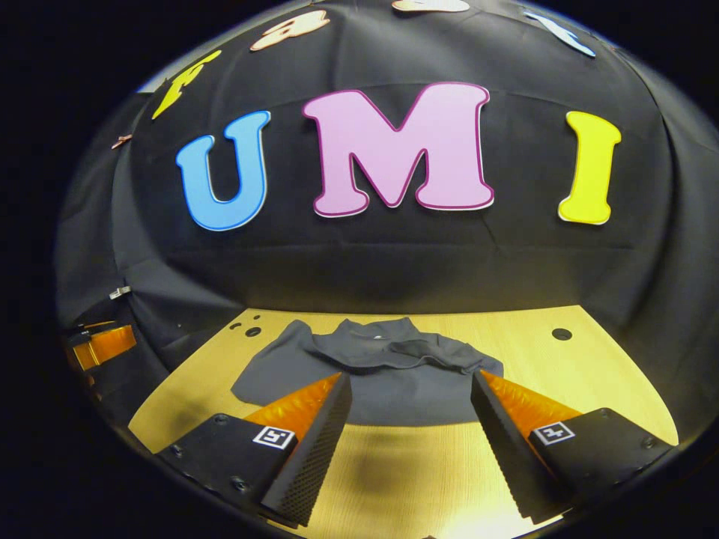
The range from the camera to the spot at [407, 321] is 58.1 cm.
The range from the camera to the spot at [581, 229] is 36.3 cm.
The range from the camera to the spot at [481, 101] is 29.1 cm.
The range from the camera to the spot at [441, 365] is 40.9 cm.
